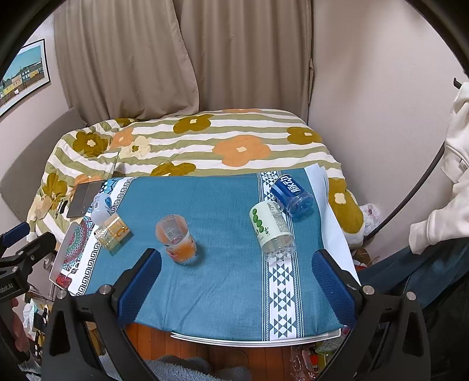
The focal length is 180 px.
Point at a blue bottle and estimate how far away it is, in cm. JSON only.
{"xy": [298, 201], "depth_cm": 35.7}
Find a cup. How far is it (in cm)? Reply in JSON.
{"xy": [173, 233], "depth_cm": 27.9}
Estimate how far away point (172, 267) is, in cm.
32.8
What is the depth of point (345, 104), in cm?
80.7
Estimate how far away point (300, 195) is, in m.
0.359
